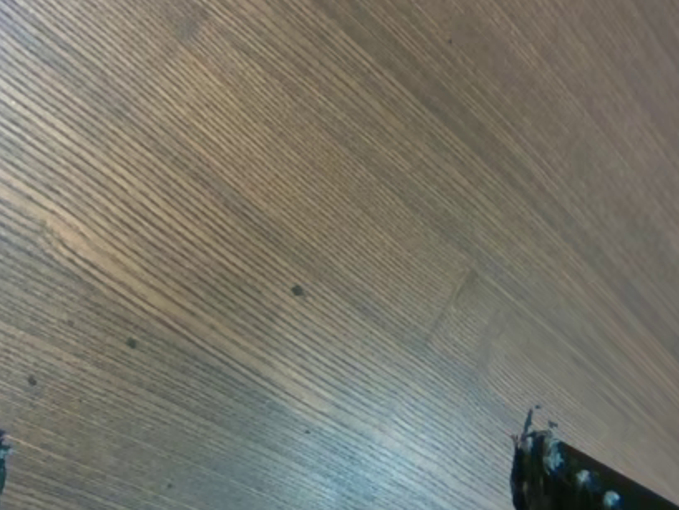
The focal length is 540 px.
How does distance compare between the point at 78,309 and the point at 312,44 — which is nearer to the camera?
the point at 78,309

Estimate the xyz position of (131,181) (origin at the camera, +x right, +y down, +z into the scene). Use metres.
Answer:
(-0.071, -0.025, 0.178)

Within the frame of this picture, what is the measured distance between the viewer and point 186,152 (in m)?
0.188

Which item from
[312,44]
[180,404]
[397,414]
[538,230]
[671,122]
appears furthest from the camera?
[671,122]

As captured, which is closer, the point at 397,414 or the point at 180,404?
the point at 180,404

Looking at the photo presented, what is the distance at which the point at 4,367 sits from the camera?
0.158 metres

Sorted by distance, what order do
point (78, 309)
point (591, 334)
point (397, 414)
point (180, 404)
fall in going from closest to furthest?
point (78, 309) → point (180, 404) → point (397, 414) → point (591, 334)

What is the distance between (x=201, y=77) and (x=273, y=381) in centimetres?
11.8

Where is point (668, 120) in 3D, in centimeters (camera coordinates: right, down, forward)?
(19.3, -8.0, 34.8)

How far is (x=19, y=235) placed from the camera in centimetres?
15.9

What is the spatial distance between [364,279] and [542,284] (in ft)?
0.371

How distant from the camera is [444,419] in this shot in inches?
10.40

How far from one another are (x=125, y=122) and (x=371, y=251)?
113 millimetres

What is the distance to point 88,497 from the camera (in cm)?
17.5

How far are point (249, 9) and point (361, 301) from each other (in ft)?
0.407

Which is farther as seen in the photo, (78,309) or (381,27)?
(381,27)

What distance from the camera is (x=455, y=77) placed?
255 mm

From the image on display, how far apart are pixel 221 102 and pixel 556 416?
24.5 centimetres

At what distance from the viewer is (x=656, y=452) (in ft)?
1.199

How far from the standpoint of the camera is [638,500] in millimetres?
74

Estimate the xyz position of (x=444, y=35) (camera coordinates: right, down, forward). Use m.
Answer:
(0.046, -0.098, 0.250)

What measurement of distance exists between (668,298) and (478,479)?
6.99 inches

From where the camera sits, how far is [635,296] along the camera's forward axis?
0.342 m
